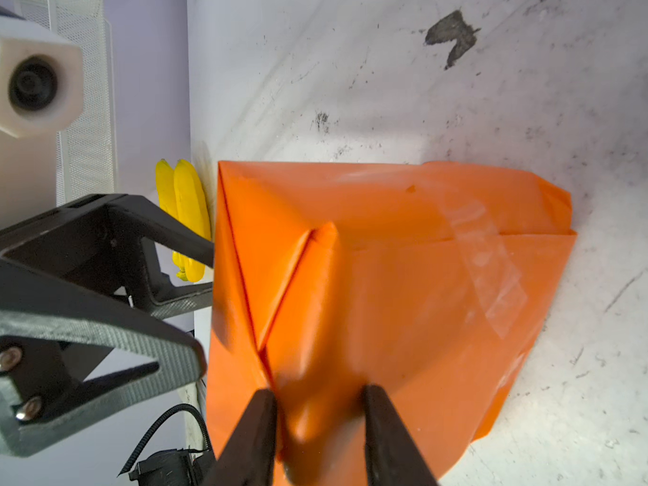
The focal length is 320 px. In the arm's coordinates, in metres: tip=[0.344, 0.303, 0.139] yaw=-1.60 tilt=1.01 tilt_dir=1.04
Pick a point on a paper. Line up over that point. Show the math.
Paper: at (384, 290)
Spot straight below the gripper: (312, 403)
Gap right in the picture ~ 0.022 m
Gap up in the picture ~ 0.035 m
Picture right, in the arm's axes = (cos(yaw), sin(yaw)) = (cos(-1.60), sin(-1.60)) = (-0.029, -1.000)
Picture up, in the arm's axes = (-sin(yaw), cos(yaw)) = (1.000, -0.029)
Move = gap right * picture right + gap up * picture up = 0.022 * (-0.029, -1.000) + 0.035 * (1.000, -0.029) = (0.034, -0.023) m
Goal = tip + move = (0.344, 0.303) + (0.034, -0.023) = (0.378, 0.280) m
Distance to move = sqrt(0.034**2 + (-0.023)**2) = 0.041 m
Lined up already (within 0.02 m)? 0.041 >= 0.02, so no
